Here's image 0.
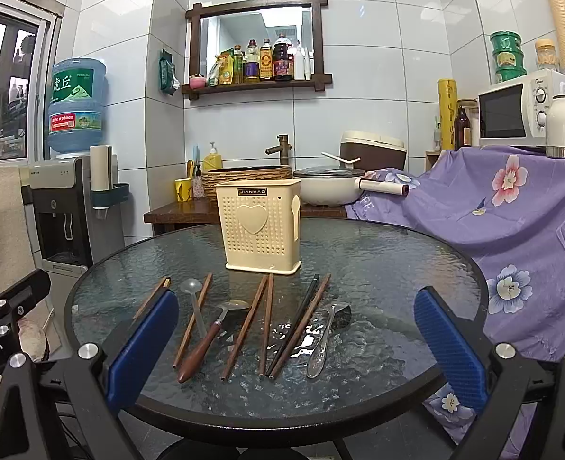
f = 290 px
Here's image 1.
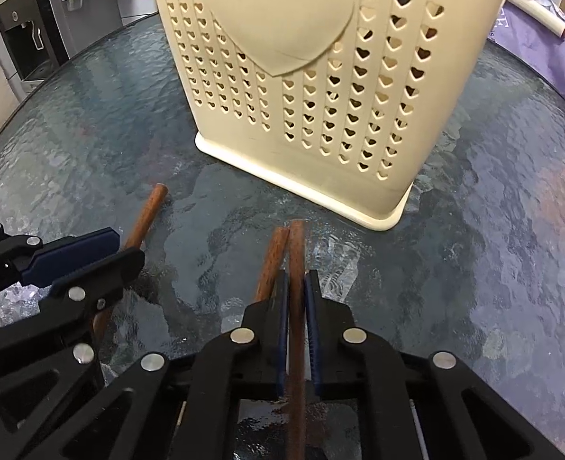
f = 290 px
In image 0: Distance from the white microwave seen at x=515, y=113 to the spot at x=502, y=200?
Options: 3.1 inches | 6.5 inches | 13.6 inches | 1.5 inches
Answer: 13.6 inches
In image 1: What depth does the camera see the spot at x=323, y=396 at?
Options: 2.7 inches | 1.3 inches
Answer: 2.7 inches
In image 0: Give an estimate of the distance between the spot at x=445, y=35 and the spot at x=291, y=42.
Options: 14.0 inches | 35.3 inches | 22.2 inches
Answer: 35.3 inches
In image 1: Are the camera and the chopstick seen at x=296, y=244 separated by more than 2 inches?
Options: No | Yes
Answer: Yes
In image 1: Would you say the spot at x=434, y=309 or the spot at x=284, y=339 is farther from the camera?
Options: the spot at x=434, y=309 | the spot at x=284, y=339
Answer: the spot at x=434, y=309
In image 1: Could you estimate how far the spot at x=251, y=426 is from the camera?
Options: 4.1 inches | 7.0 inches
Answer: 4.1 inches
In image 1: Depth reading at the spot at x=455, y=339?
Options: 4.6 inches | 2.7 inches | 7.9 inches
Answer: 4.6 inches
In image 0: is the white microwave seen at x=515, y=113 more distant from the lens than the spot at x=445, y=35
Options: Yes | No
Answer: No
